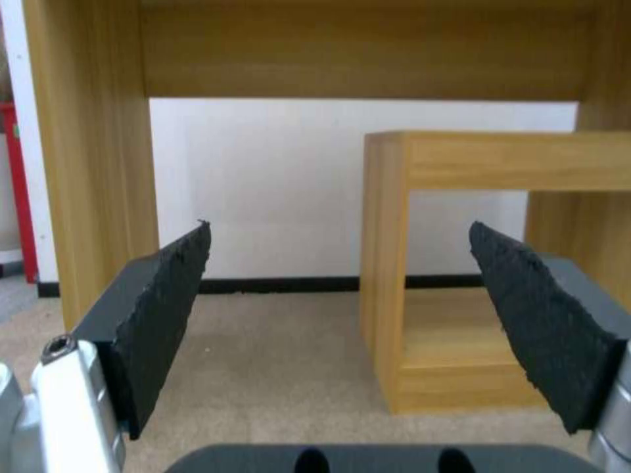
Prompt: Give the 3D distance separating point <570, 146> and point <164, 447>.
(A) 91.4 centimetres (B) 54.0 centimetres
Response: A

Prompt: Quick one: depth of point <261, 315>?
(A) 105.4 centimetres (B) 284.1 centimetres (C) 173.0 centimetres (D) 64.2 centimetres
Response: A

Prompt: Point <353, 173> and point <164, 447>: which of them is farther from the lens?
(A) point <164, 447> (B) point <353, 173>
Response: B

Prompt: How far into the scene is point <111, 102>, counting from the camera?
(A) 68.3 centimetres (B) 135.3 centimetres
Response: A

Prompt: Tell me the distance between the camera and point <481, 48>.
(A) 49.2 centimetres (B) 144.4 centimetres (C) 84.3 centimetres
Response: C

Prompt: Any idea how far point <353, 173> is from point <261, 315>?
(A) 87.1 centimetres (B) 50.7 centimetres
Response: B

Prompt: the depth at point <43, 308>?
(A) 62.6 centimetres (B) 343.8 centimetres (C) 110.4 centimetres (D) 194.8 centimetres
Response: C

